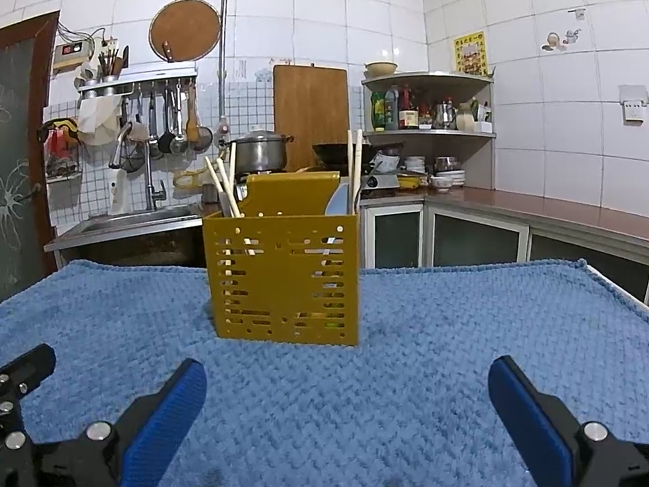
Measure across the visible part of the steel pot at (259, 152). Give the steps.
True size ≈ 20.1 cm
Edges: (236, 153), (286, 151)
Size in the image = √((286 - 236)² + (153 - 151)²) = 50 px
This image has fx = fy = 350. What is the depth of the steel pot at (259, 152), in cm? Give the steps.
Depth = focal length · true size / size in the image = 350 · 20.1 / 50 = 140.7 cm
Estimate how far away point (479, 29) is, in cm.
157.5
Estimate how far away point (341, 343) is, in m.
0.337
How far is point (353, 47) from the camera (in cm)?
174.9
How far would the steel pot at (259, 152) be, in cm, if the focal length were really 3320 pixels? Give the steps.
Depth = focal length · true size / size in the image = 3320 · 20.1 / 50 = 1334.6 cm
